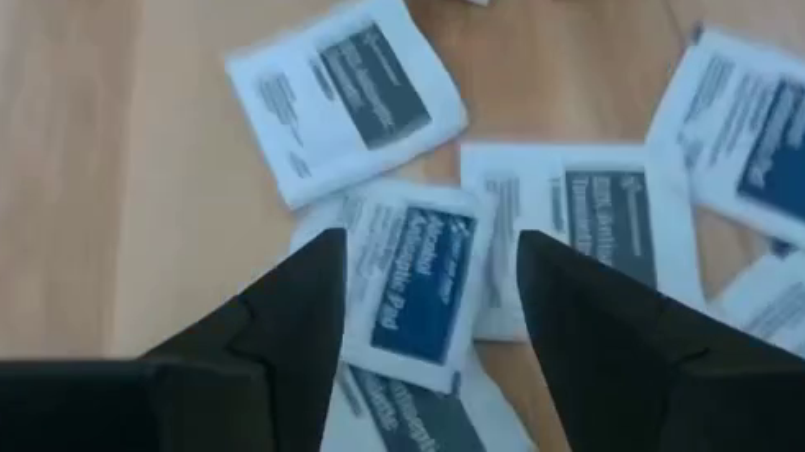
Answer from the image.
Q: If you're looking at the small packet at pixel (773, 122) in the image and want to look at the alcohol pad packet at pixel (417, 225) next, which way do you shift your gaze, right or left?
A: Left.
Q: If a cloth were dragged sideways across the view toward the left, which would be the final one it met, the white alcohol wipe packet at pixel (346, 92) or the small packet at pixel (773, 122)?
A: The white alcohol wipe packet.
